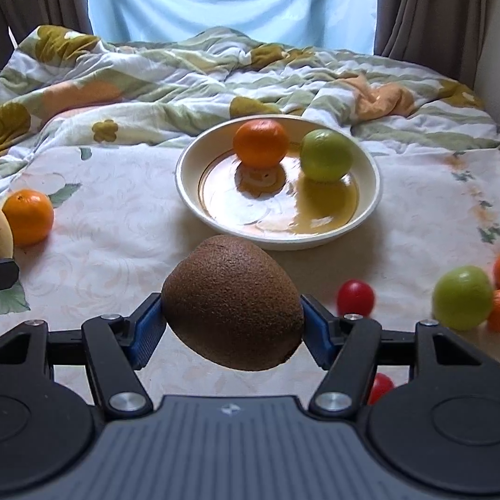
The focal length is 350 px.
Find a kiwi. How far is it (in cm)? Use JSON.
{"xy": [230, 302], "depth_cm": 10.8}
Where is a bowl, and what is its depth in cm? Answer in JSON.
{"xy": [209, 173], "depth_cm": 35.9}
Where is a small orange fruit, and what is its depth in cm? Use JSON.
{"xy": [27, 209], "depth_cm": 28.7}
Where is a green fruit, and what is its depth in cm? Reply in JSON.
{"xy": [462, 294], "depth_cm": 20.3}
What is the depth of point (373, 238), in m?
0.295
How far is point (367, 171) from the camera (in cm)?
32.3
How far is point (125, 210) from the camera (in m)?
0.336
